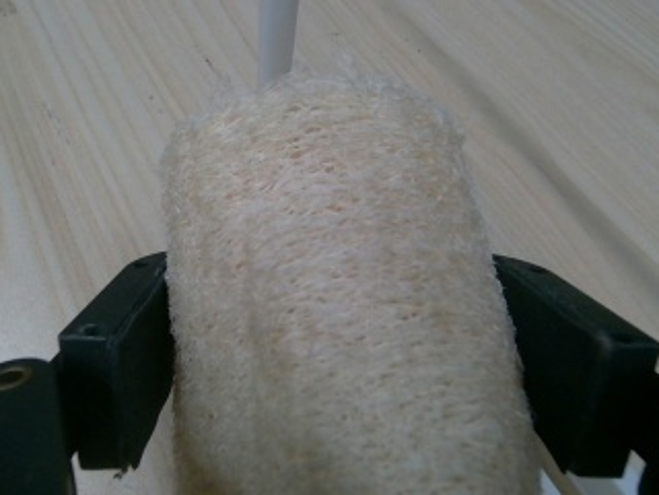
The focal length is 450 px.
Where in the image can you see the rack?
(279, 38)

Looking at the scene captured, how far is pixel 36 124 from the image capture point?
5.59 inches

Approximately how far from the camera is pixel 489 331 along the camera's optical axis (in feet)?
0.245

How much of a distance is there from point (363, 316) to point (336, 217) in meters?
0.016

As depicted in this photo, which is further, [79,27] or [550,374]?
[79,27]

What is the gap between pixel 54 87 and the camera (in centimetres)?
15.0

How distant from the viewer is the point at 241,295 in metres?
0.069

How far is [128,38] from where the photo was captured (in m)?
0.164

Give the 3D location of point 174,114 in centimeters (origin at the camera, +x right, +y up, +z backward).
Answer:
(-5.5, 4.7, -15.3)

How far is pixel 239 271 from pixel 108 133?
0.347 feet

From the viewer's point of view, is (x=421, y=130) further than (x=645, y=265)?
No

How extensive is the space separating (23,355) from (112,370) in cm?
7.1

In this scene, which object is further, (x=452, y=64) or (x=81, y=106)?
(x=452, y=64)

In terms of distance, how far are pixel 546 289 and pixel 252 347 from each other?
53mm

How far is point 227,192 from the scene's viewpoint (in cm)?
7.4

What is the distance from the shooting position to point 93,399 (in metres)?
0.064

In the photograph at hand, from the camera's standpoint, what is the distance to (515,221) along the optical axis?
0.524 ft

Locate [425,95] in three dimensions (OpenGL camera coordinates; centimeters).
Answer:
(3.7, 5.9, -17.8)
